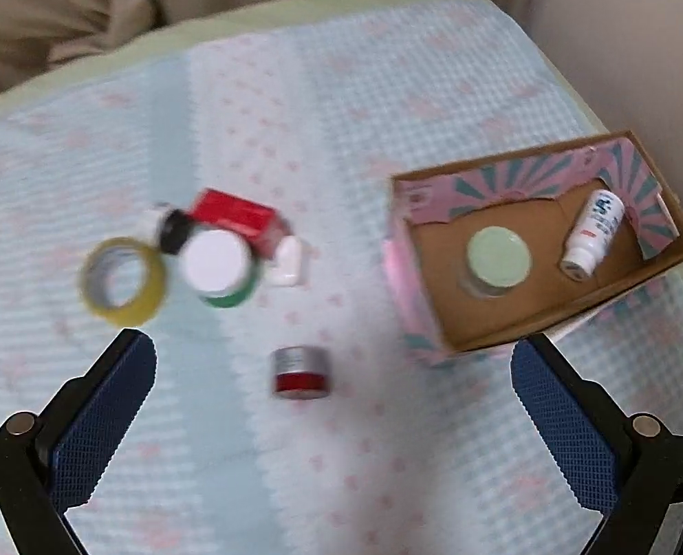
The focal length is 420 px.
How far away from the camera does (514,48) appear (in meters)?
0.566

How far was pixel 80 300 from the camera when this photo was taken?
1.408ft

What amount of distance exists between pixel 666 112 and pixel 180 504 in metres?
0.904

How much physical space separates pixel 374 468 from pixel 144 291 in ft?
0.937

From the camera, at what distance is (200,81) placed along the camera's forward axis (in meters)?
0.556

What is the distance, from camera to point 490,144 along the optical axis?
19.48 inches

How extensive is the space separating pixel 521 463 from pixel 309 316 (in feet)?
0.848

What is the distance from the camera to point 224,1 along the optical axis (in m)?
0.681

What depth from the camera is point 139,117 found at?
0.534 meters

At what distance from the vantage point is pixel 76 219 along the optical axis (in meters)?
0.471

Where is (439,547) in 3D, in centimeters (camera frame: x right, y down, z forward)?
(8.9, 25.3, 32.8)

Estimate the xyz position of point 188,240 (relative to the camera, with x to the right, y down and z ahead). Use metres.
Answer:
(-0.172, -0.039, 0.455)

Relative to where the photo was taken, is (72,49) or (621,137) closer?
(621,137)

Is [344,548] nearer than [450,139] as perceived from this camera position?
Yes

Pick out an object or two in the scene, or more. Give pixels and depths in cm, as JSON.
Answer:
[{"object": "white-lidded jar", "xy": [215, 265], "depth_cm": 40.4}]

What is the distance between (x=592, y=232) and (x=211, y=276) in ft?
1.313

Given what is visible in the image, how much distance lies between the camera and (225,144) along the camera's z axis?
511 mm

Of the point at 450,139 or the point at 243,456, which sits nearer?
the point at 243,456
